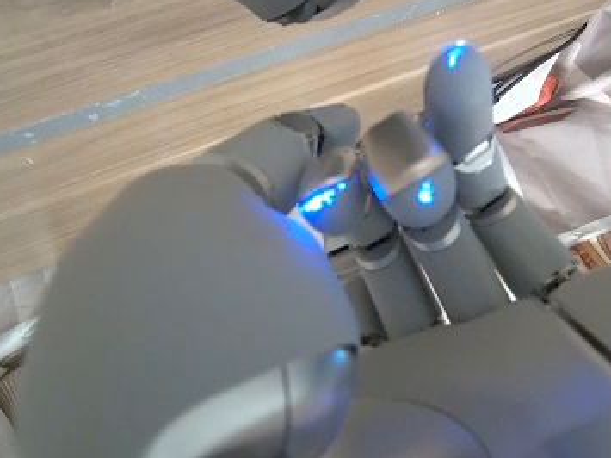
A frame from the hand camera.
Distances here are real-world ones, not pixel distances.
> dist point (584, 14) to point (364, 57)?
Point (584, 14) and point (364, 57) are 0.276 m apart.
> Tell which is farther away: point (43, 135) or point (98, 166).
Between point (43, 135) and point (98, 166), the greater distance from the camera belongs to point (98, 166).
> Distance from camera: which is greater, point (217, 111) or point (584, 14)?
Between point (584, 14) and point (217, 111), the one that lies farther from the camera is point (584, 14).
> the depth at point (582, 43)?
The scene depth at point (582, 43) is 0.464 m.
